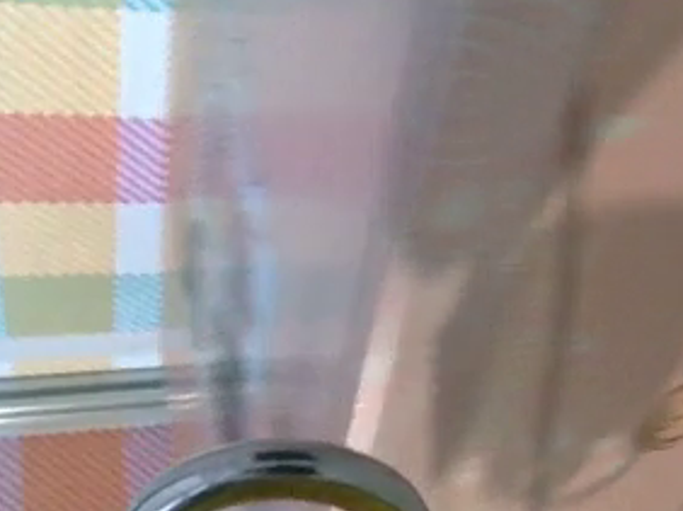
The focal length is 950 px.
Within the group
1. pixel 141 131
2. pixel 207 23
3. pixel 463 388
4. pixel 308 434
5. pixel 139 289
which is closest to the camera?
pixel 463 388

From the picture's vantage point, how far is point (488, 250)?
97 mm

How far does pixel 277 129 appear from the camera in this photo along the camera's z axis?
0.15 metres

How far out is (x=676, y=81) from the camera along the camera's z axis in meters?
0.09

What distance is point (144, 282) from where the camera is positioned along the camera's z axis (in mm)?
795

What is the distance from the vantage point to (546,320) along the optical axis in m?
0.11

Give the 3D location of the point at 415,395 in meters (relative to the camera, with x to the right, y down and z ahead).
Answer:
(0.009, 0.016, 0.109)

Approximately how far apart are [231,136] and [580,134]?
0.10m

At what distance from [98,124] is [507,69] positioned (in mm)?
596

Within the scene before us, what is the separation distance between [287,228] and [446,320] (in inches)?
1.75

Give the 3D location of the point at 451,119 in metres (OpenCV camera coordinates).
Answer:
(0.010, -0.012, 0.087)

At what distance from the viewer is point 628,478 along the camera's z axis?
135mm

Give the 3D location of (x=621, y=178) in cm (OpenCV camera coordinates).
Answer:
(2.9, -0.8, 9.7)

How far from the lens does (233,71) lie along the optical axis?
181mm

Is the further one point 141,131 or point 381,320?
point 141,131

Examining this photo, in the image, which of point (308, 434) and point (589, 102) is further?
point (308, 434)

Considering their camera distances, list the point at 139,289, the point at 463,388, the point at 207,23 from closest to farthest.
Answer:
the point at 463,388
the point at 207,23
the point at 139,289

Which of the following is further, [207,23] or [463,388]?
[207,23]

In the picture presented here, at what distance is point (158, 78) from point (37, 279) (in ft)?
0.76

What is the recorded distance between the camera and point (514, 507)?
13.1 centimetres

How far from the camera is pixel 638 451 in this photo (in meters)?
0.13

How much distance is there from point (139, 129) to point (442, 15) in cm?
59.9
